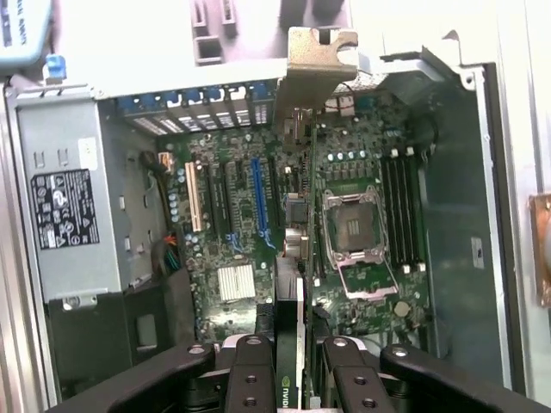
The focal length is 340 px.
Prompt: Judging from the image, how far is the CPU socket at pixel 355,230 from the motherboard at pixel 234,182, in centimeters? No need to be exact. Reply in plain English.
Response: Around 17 cm, point to point.

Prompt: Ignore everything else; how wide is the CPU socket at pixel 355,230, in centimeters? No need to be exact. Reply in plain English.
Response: My estimate is 8 cm.

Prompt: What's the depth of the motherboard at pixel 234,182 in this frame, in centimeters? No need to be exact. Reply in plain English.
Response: It's roughly 43 cm from the lens.

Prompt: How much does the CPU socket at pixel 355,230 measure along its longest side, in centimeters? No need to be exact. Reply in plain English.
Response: I'd say 13 cm.

